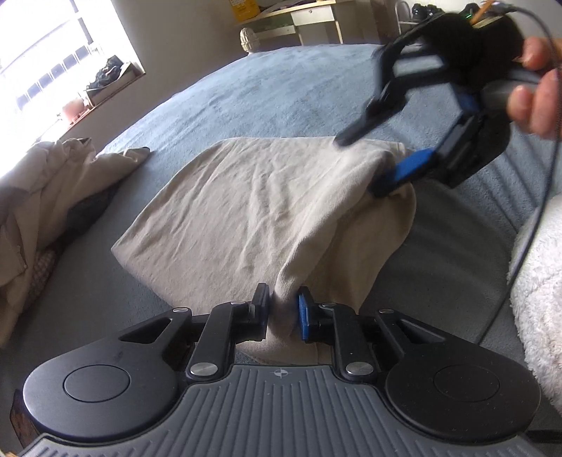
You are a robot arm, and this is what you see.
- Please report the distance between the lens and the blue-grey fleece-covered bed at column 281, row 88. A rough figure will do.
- 505 mm.
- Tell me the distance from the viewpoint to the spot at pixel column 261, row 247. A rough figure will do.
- 192 mm.
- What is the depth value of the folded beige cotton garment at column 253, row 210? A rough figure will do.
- 225 mm.
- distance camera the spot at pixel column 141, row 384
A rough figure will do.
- 52 mm.
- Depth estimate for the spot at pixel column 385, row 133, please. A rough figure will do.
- 301 mm.
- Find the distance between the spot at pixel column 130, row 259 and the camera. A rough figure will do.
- 225 mm.
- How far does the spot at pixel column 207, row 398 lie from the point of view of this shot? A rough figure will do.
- 51 mm.
